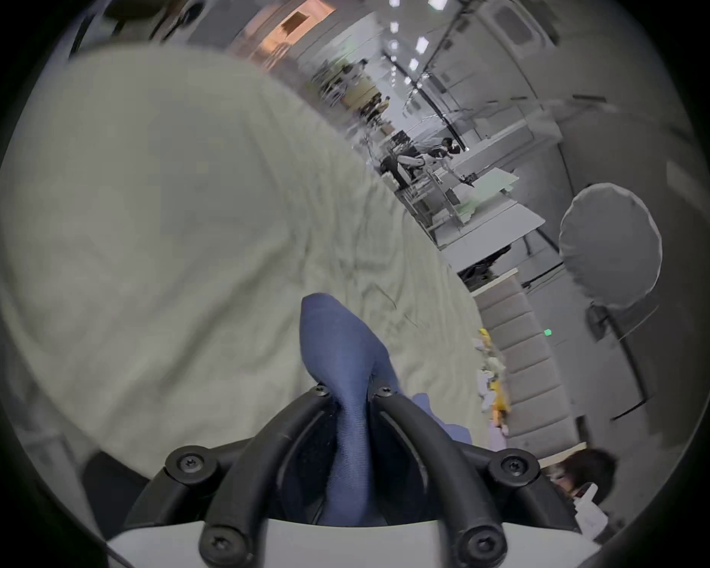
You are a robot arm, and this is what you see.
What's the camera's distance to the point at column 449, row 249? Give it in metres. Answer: Looks like 3.452 m.
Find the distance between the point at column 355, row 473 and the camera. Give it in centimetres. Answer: About 7.0 cm from the camera.
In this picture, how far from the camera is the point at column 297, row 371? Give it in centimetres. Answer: Around 20.6 cm.
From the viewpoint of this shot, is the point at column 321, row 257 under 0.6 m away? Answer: yes
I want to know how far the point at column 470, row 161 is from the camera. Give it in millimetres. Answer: It's roughly 4536 mm from the lens.
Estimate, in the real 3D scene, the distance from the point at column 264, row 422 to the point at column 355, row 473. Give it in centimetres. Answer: Approximately 12.4 cm.
